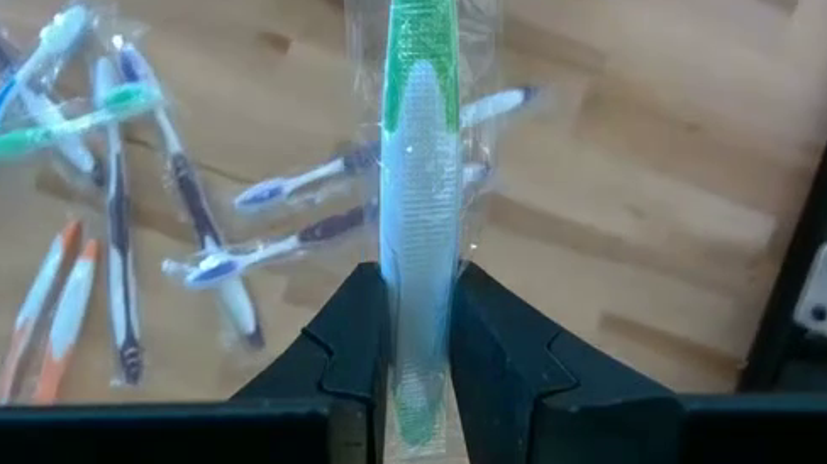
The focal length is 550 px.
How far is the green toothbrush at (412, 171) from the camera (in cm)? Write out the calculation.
True span ≈ 1.4 cm
Edges: (382, 171), (460, 171)
Apparent span = 460 - 382 = 78 px
Distance = focal length × true span / apparent span = 550 × 1.4 / 78 = 9.9 cm
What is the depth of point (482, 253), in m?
0.329
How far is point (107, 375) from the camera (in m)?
0.324
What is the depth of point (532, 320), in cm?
7.9
